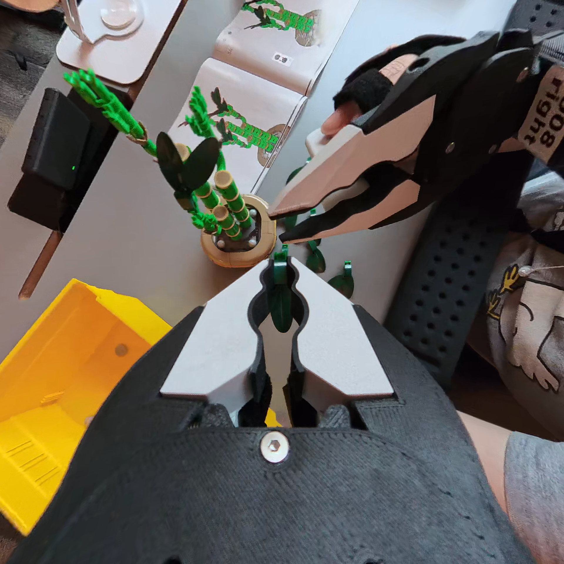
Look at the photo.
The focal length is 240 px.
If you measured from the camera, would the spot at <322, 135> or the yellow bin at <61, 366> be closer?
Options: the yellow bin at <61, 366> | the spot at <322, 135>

the spot at <322, 135>

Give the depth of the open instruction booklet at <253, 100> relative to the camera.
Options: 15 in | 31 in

15 in

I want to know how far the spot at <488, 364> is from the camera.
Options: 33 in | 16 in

16 in

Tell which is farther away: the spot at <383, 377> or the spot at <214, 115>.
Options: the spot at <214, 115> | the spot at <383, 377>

the spot at <214, 115>

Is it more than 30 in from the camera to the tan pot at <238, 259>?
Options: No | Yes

No

